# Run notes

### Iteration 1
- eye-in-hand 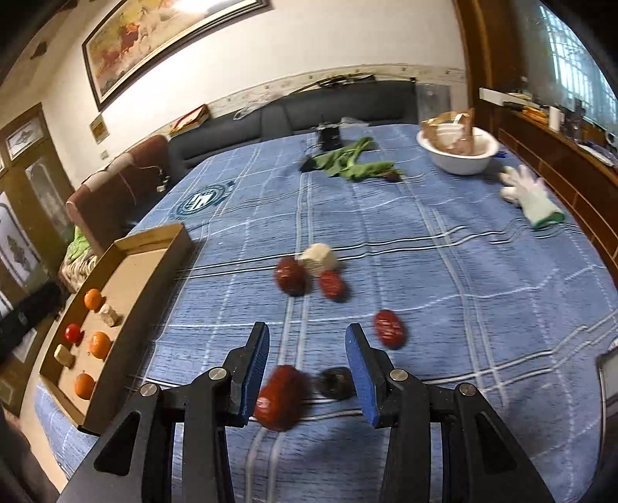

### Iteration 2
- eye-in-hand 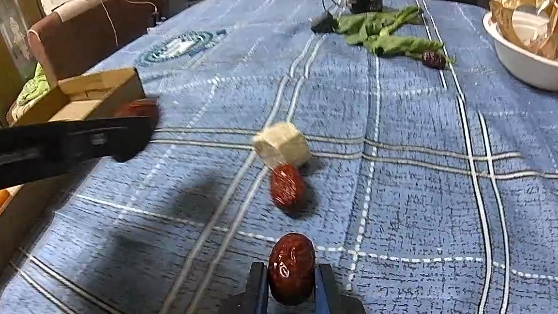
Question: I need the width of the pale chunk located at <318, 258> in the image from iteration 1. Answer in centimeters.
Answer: Probably around 3.1 cm.

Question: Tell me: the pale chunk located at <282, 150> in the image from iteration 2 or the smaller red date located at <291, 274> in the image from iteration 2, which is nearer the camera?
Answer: The nearer one is the smaller red date.

